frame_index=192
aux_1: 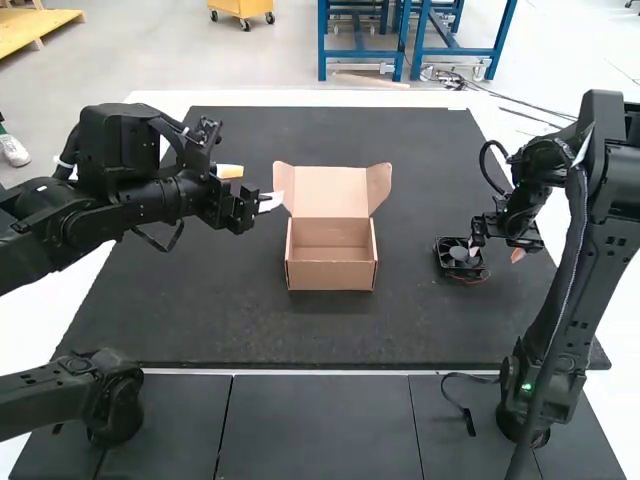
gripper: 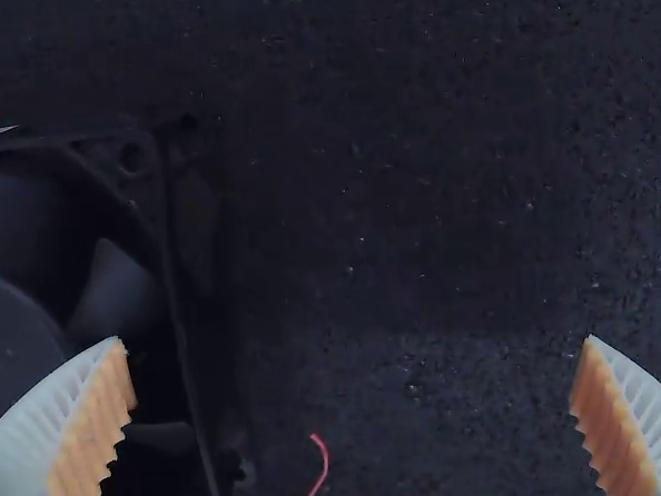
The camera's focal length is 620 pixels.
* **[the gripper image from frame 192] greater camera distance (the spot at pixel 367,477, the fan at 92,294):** the spot at pixel 367,477
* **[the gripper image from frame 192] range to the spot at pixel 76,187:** 3.6 inches
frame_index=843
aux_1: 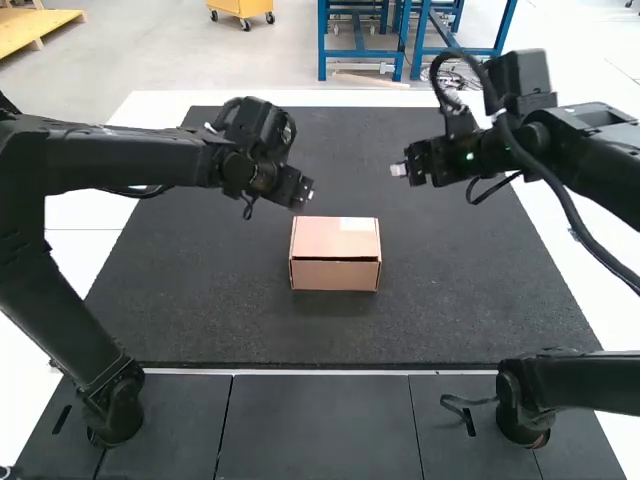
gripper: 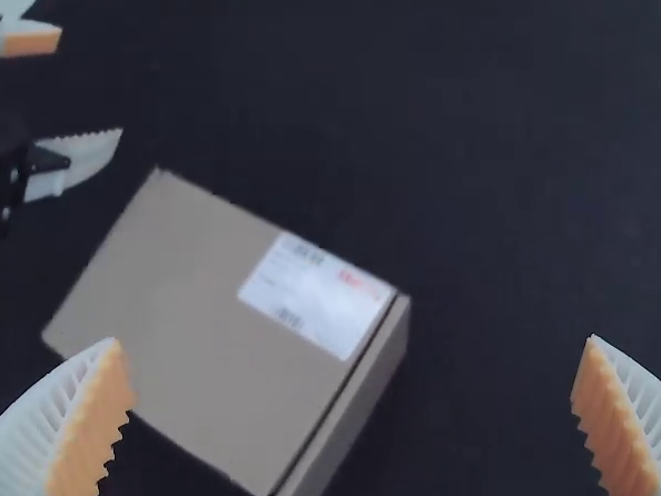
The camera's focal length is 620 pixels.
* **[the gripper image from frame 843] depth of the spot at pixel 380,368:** 13.1 inches
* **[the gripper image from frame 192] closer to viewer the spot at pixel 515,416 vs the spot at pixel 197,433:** the spot at pixel 197,433
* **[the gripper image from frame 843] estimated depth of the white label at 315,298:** 12.3 inches
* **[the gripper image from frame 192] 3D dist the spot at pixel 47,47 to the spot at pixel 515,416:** 5.2 inches
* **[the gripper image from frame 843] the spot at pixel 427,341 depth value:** 15.6 inches
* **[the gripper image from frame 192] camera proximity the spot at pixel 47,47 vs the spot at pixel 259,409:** the spot at pixel 47,47
